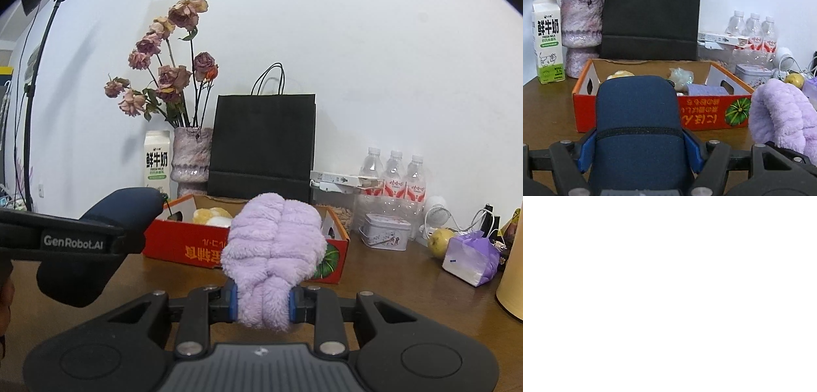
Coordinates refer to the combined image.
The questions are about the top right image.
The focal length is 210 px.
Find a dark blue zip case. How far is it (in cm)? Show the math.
Position in the image: (637, 118)
Opposite edges: (595, 133), (683, 132)
Span in the image = √((683 − 595)² + (133 − 132)²) = 88 px
Physical span ≈ 5.9 cm
Distance from the camera = focal length × physical span ÷ span in the image = 210 × 5.9 ÷ 88 = 14.1 cm
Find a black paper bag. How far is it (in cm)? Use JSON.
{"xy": [652, 11], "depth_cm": 52.8}
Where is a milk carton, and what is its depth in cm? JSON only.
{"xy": [547, 40], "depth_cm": 51.5}
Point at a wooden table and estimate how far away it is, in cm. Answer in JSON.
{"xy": [529, 118], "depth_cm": 36.8}
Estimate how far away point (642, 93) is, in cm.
15.7
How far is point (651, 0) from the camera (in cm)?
51.9
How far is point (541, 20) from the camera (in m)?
0.489
